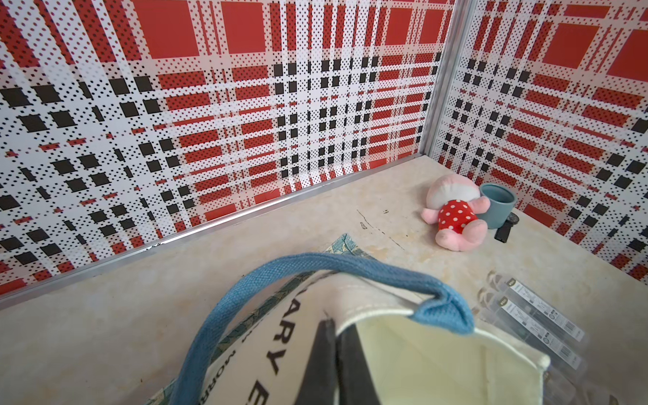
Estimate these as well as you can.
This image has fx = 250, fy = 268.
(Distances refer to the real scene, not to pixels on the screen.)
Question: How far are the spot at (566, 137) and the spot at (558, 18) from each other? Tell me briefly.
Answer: Best guess: 0.233 m.

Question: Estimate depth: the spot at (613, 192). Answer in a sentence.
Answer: The spot at (613, 192) sits about 0.488 m away.

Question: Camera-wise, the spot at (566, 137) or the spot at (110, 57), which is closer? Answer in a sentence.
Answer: It looks like the spot at (110, 57) is nearer.

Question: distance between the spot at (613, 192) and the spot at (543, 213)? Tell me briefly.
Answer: 0.137 m or so.

